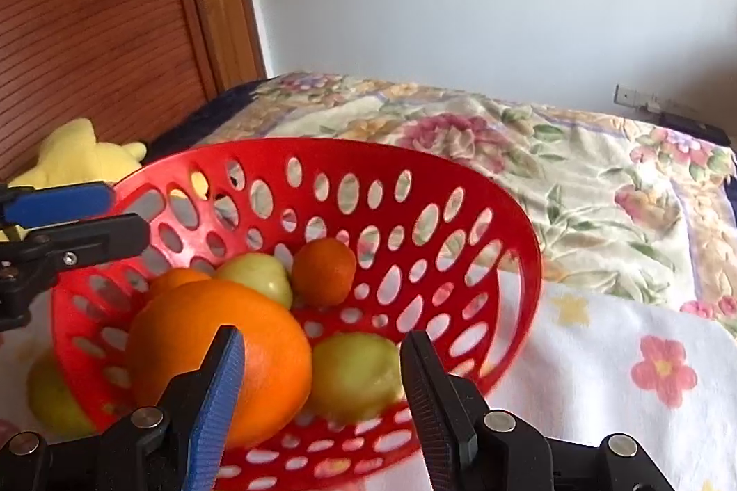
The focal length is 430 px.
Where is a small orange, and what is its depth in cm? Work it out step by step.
Position in the image: (323, 272)
Endpoints: (323, 238), (323, 306)
Span in the image = 306 - 238 = 68 px
Physical span ≈ 4.5 cm
Depth = focal length · physical span / span in the image = 430 · 4.5 / 68 = 28.5 cm
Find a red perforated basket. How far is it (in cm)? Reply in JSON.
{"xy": [427, 225], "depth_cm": 26.0}
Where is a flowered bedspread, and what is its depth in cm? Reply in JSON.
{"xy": [628, 206], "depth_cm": 70.1}
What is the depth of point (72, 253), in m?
0.142
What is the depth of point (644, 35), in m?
1.242
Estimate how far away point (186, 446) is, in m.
0.070
